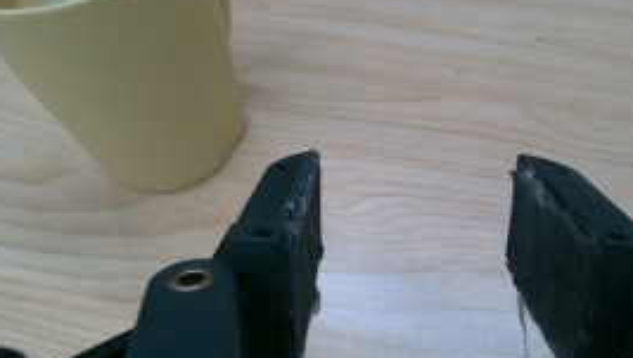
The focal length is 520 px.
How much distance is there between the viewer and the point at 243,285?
0.076 meters

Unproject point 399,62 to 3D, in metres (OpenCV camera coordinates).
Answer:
(0.046, -0.064, 0.283)

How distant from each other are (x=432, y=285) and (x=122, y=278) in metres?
0.127

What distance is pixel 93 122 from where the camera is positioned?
0.211 metres

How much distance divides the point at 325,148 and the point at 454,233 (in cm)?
7.8

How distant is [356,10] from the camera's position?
1.066ft

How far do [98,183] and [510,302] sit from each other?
7.79 inches

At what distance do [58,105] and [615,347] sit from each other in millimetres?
203

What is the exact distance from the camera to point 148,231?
23.7 centimetres

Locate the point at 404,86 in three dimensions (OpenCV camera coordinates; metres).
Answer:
(0.047, -0.049, 0.269)

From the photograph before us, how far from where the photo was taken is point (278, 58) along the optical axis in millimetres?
305

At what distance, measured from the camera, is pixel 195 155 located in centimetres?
23.6

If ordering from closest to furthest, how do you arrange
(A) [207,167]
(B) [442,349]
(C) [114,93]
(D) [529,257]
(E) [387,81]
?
(D) [529,257], (B) [442,349], (C) [114,93], (A) [207,167], (E) [387,81]

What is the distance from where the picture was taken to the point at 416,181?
0.743 feet

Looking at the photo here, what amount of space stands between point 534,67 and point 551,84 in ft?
0.050

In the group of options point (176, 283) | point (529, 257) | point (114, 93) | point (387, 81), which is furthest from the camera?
point (387, 81)

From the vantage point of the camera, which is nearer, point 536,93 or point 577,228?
point 577,228

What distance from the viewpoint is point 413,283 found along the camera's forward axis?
0.640 feet

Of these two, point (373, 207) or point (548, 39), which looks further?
point (548, 39)

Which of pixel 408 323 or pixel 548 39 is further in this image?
pixel 548 39

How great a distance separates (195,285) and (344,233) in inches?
5.82

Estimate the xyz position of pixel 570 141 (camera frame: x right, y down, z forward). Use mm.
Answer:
(116, -17, 225)

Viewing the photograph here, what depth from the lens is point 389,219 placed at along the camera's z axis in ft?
0.709
